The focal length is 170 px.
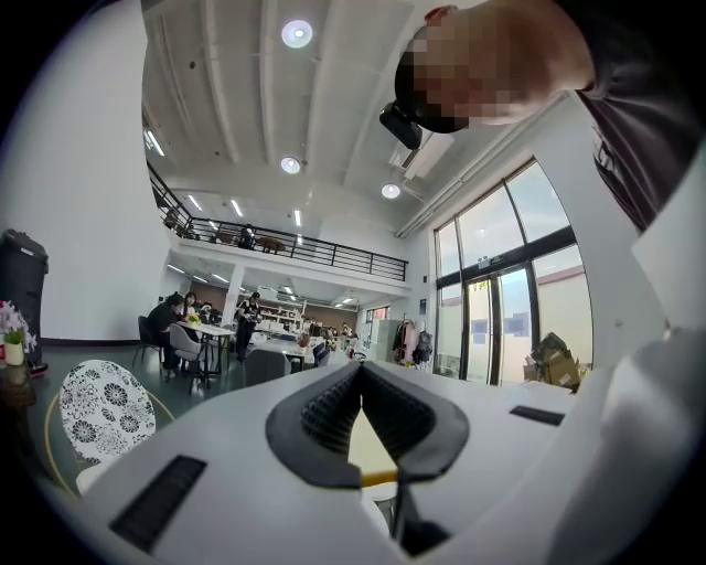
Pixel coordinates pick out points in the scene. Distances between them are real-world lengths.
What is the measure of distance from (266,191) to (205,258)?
2625mm

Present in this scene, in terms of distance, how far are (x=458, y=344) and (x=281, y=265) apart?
15.931ft

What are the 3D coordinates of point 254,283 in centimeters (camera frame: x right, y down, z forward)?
(-333.4, 2.1, 502.7)

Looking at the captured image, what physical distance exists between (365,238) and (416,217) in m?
1.716

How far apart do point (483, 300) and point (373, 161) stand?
14.989 feet

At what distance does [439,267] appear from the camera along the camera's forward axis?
4482 millimetres

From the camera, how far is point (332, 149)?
3.913 meters

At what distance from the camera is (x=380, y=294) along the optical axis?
5.564m

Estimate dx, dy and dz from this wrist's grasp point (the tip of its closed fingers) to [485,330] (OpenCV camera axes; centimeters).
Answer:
(265.7, 93.0, 271.6)

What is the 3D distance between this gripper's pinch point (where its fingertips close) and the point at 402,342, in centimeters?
450.0

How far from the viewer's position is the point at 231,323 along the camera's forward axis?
139.12 inches

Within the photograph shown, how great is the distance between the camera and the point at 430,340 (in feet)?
11.792

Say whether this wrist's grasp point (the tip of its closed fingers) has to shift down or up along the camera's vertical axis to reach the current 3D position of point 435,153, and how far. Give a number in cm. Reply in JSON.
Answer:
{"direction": "up", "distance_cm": 304.9}

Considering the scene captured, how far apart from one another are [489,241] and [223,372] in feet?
18.844

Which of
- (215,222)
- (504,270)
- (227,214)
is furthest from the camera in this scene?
(227,214)

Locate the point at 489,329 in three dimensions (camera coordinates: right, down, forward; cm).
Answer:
(268.6, 94.4, 275.4)

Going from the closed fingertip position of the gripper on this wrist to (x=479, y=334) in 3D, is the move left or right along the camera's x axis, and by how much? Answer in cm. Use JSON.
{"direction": "right", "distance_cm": 259.7}

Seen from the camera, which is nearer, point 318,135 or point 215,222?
point 318,135

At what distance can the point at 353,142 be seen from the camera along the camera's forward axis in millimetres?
3718

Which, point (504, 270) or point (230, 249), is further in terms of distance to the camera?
point (230, 249)

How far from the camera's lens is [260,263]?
410.3cm

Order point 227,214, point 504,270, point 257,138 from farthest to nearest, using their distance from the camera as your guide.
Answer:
1. point 227,214
2. point 257,138
3. point 504,270

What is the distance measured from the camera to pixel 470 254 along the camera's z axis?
3522mm

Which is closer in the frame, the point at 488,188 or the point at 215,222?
the point at 488,188

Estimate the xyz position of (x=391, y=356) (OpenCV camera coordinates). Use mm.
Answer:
(1062, 2213, 4643)

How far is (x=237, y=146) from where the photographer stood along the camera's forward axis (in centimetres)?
345.5

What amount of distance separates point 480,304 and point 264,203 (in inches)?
249.38
